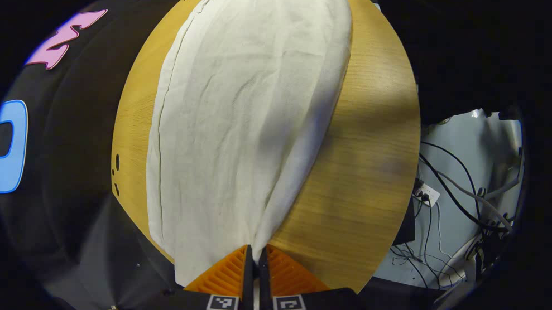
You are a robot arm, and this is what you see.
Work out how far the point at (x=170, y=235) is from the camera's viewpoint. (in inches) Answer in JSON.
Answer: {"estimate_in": 7.9}
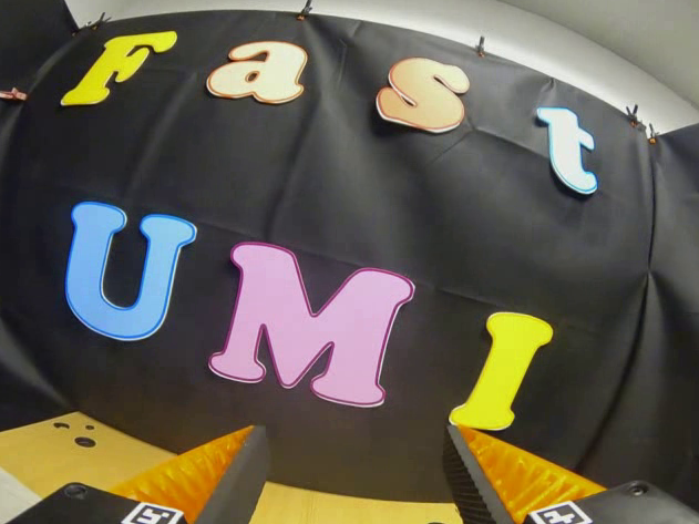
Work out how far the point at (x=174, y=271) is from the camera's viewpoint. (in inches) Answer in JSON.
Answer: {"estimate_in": 26.5}
